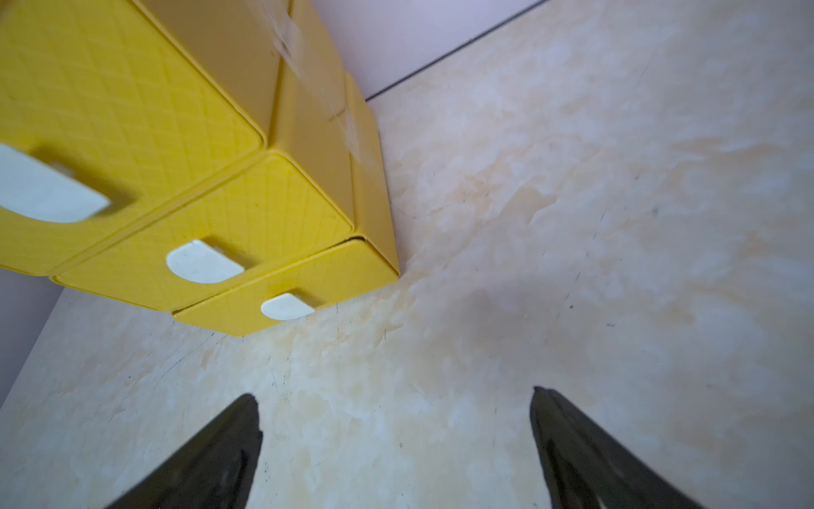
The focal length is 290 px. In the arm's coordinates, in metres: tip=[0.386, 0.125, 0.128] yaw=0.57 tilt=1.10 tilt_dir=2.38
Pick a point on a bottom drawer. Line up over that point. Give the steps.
Bottom drawer: at (346, 271)
Spot straight below the gripper: (475, 426)
Error right in the image ≈ -0.074 m
Error up in the image ≈ 0.095 m
Image right, in the arm's axes = (cos(yaw), sin(yaw)) = (cos(0.57), sin(0.57)) = (0.842, 0.540)
Image up, in the arm's axes = (-sin(yaw), cos(yaw)) = (-0.540, 0.842)
Move = error right * image right + error up * image up = -0.074 * (0.842, 0.540) + 0.095 * (-0.540, 0.842) = (-0.114, 0.040) m
Target = tip + move = (0.386, 0.125) + (-0.114, 0.040) = (0.272, 0.165) m
Length of the move = sqrt((-0.114)^2 + 0.040^2) = 0.121 m
Lined up before the move (within 0.02 m)? 0.121 >= 0.02, so no
